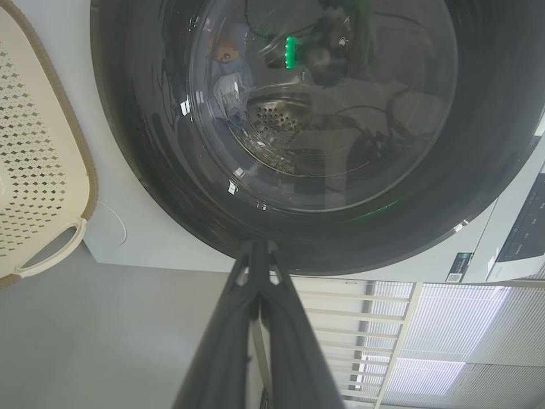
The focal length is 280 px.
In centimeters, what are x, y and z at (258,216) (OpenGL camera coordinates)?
(-1.9, -1.7, -37.9)

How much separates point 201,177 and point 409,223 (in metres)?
0.265

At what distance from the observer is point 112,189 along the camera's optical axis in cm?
40.5

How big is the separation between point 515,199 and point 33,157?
0.637 meters

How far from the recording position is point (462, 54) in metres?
0.250

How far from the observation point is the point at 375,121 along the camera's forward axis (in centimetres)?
32.0

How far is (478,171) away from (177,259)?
43.8cm

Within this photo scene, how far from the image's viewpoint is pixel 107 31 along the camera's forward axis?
0.259m

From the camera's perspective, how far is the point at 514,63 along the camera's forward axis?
0.742ft

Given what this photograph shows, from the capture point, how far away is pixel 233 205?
14.68 inches

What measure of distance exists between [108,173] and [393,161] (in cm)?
38.4

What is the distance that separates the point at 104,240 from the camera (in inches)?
18.47

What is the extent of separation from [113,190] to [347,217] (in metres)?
0.338

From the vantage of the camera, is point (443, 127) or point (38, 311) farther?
point (38, 311)

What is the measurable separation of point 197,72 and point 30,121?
231 mm

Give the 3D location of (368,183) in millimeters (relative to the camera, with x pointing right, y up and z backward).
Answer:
(122, 27, -353)

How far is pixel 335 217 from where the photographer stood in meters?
0.367

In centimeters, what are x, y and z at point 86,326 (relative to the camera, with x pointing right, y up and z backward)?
(-34.7, -22.7, -50.6)

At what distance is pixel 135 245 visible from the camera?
0.468m
